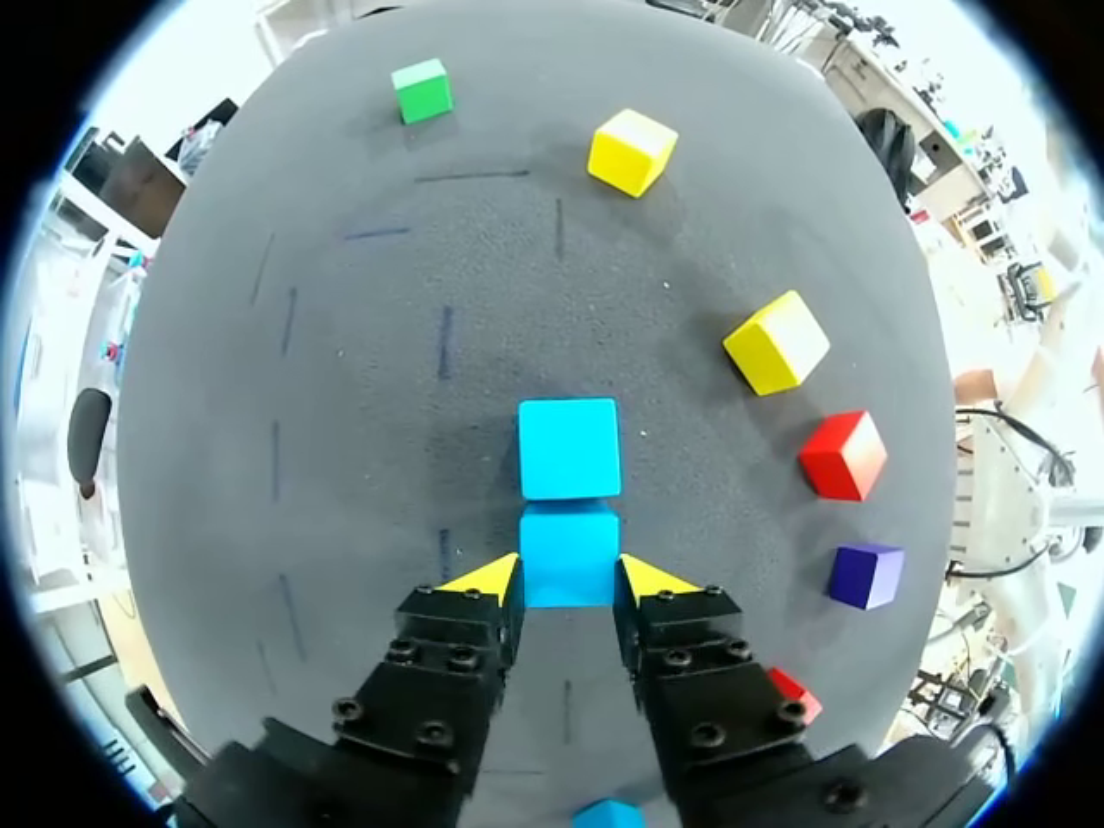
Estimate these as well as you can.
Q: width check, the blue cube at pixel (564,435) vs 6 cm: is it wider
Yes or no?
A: no
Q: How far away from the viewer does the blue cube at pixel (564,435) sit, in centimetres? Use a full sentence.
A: The camera sees the blue cube at pixel (564,435) at a depth of 10.8 cm.
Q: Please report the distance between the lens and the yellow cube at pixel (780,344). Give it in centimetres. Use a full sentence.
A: Seen from the camera, the yellow cube at pixel (780,344) lies at a depth of 12.0 cm.
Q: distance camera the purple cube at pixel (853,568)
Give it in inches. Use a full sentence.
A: The distance between the lens and the purple cube at pixel (853,568) is 5.2 in.
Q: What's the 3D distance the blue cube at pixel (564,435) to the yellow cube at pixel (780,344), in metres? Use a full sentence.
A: The vector from the blue cube at pixel (564,435) to the yellow cube at pixel (780,344) has a length of 0.090 m.
